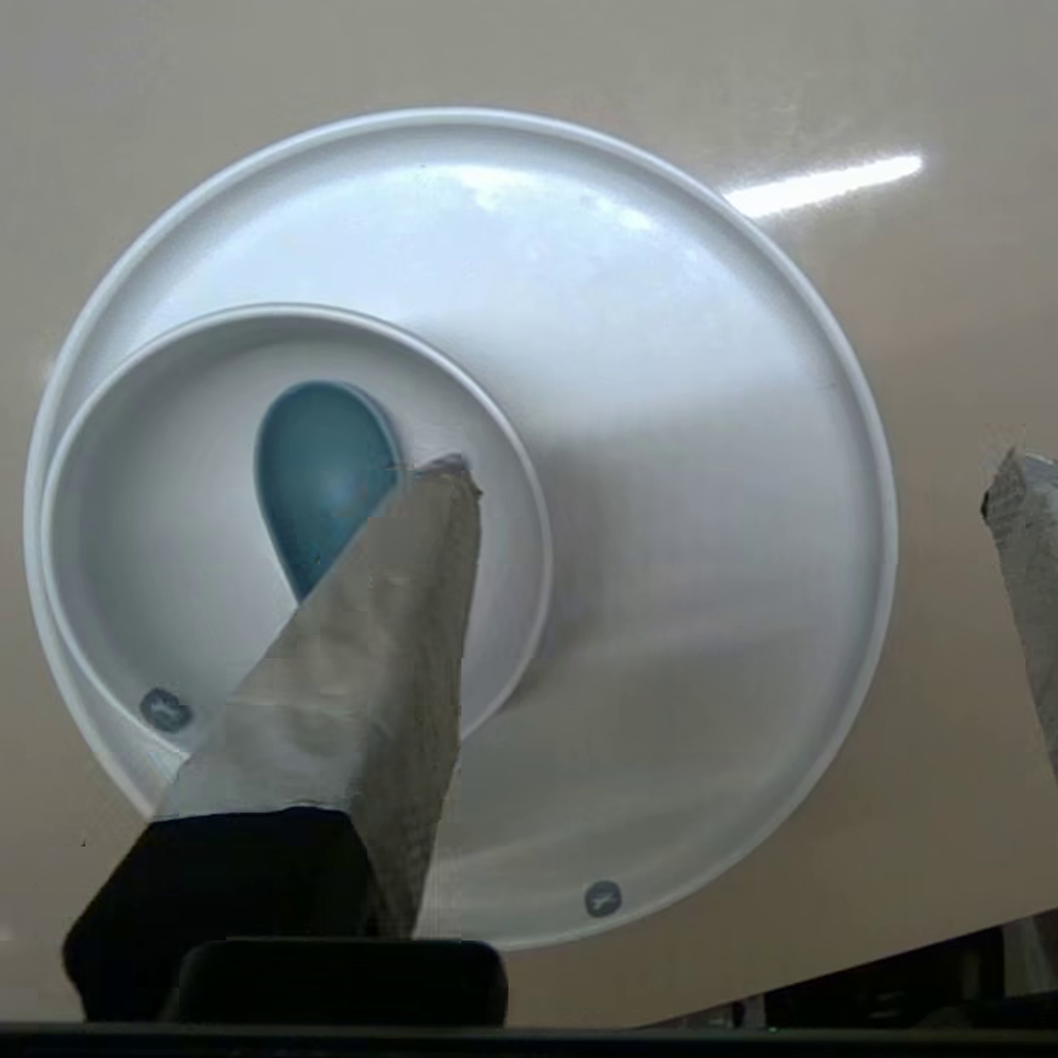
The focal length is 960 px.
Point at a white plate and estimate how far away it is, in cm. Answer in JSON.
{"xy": [482, 225], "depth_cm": 25.6}
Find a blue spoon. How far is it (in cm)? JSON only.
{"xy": [326, 443], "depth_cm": 24.0}
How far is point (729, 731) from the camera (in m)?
0.287
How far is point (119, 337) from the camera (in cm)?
25.4
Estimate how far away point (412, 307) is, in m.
0.259
